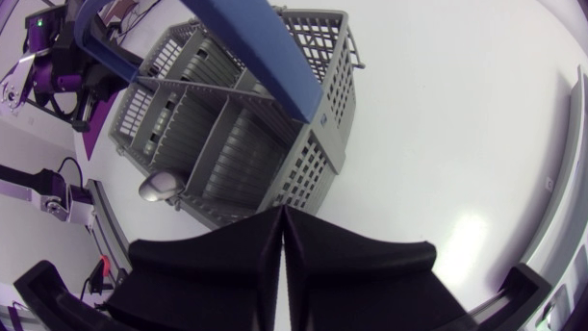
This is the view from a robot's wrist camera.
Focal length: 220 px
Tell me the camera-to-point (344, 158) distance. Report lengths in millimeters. 193mm
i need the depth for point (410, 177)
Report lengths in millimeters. 189mm
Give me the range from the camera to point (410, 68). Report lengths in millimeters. 214mm
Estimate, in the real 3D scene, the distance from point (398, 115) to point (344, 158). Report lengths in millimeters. 81mm
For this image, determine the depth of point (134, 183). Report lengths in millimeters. 323mm
